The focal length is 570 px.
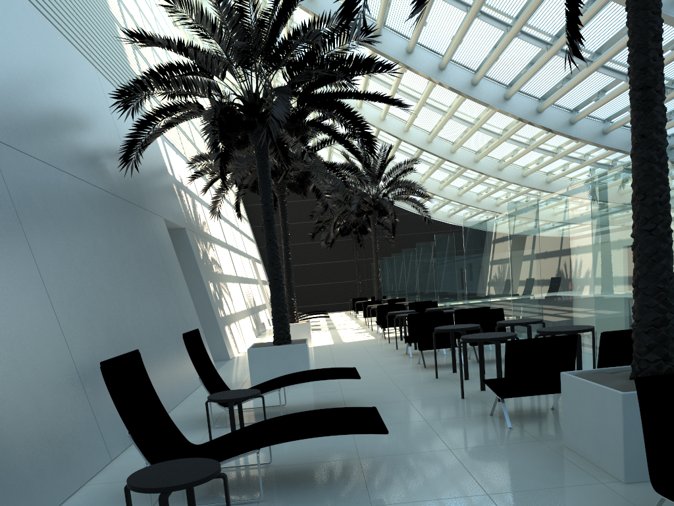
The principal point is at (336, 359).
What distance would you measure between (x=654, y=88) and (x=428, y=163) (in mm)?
21353

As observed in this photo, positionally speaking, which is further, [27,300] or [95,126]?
[95,126]

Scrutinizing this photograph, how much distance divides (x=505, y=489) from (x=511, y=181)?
1986cm

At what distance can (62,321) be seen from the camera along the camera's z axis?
565cm

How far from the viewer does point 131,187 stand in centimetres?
988

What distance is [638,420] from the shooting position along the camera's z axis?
3.95 metres

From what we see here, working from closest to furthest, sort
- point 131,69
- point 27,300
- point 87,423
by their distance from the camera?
point 27,300 < point 87,423 < point 131,69

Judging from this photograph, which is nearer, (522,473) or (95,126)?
(522,473)

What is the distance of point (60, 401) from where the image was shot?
512cm

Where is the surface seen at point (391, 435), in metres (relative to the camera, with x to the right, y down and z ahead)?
(0.55, 0.77, 5.79)

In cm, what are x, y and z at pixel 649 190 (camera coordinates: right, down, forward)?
(233, -126, 427)

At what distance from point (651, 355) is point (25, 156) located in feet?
20.6

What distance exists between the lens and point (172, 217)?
1242cm

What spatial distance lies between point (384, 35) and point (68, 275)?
12393 millimetres

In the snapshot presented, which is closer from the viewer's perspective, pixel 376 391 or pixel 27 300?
pixel 27 300

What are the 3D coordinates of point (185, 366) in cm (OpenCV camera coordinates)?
(-255, 11, 963)

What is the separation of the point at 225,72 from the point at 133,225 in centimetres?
278

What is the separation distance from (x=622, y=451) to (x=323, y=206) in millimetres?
14318

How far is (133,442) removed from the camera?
13.7 feet

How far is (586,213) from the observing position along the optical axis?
777cm

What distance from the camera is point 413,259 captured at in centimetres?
2065

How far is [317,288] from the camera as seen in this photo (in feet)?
113

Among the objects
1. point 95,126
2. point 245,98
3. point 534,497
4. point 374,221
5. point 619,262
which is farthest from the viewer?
point 374,221
